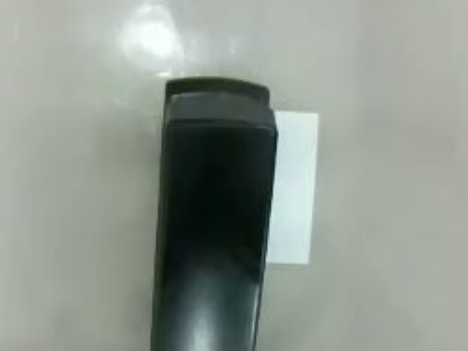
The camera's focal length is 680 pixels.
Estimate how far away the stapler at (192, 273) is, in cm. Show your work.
Real size: about 2.8 cm
Edges: (155, 271), (262, 277)
Apparent size = sqrt((262 - 155)^2 + (277 - 271)^2) = 107 px
Depth = focal length * real size / apparent size = 680 * 2.8 / 107 = 17.8 cm
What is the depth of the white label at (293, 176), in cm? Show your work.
Real size: about 5.0 cm
Edges: (288, 264), (298, 112)
Apparent size = sqrt((298 - 288)^2 + (264 - 112)^2) = 152 px
Depth = focal length * real size / apparent size = 680 * 5.0 / 152 = 22.4 cm
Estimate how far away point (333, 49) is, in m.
0.21
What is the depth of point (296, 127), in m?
0.21
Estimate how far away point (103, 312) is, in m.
0.23
